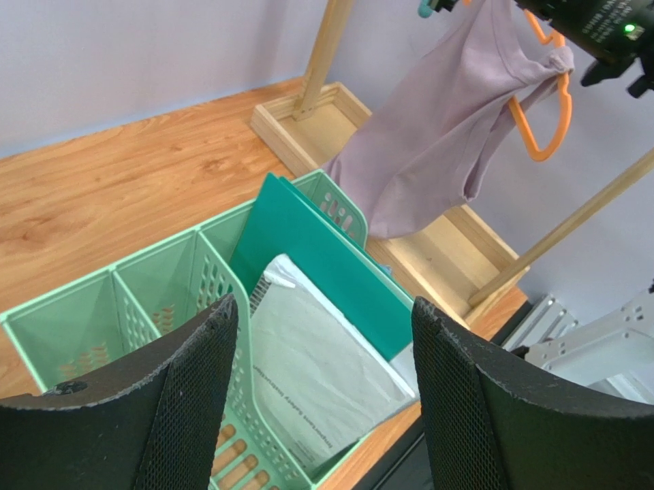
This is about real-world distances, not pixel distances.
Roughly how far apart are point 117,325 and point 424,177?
0.451 m

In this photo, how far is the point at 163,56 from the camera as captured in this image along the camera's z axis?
2.495 ft

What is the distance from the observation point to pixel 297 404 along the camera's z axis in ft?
1.662

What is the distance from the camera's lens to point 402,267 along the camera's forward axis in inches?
29.89

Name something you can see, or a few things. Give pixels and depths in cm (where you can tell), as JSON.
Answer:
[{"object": "teal folder", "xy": [315, 239], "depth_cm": 40.9}, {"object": "orange hanger", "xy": [541, 156]}]

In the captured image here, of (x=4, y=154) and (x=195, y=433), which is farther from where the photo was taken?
(x=4, y=154)

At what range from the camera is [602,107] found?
27.00 inches

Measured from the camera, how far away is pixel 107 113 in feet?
2.516

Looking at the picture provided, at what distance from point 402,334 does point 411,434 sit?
0.338 meters

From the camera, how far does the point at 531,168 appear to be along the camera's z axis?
0.806m

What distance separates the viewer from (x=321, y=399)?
1.556 ft

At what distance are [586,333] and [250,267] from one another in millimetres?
402

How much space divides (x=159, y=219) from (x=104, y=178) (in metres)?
0.116

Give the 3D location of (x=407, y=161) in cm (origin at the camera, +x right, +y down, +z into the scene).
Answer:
(12.8, -13.2, 70.4)

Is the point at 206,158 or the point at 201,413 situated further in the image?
the point at 206,158

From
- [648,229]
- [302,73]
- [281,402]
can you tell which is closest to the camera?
[281,402]

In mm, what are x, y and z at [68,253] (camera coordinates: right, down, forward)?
(-374, 12, 634)

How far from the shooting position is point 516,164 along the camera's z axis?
2.704 ft
